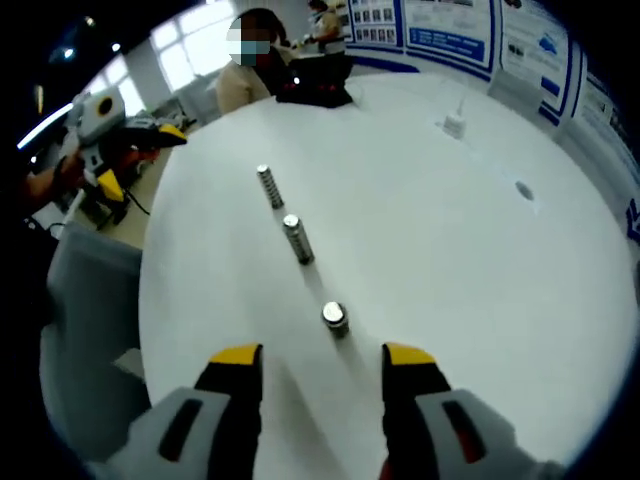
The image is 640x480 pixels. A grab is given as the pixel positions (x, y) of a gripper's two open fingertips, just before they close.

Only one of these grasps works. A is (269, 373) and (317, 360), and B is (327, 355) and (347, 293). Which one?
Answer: B

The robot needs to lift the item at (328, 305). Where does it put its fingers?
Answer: [[314, 333], [362, 314]]

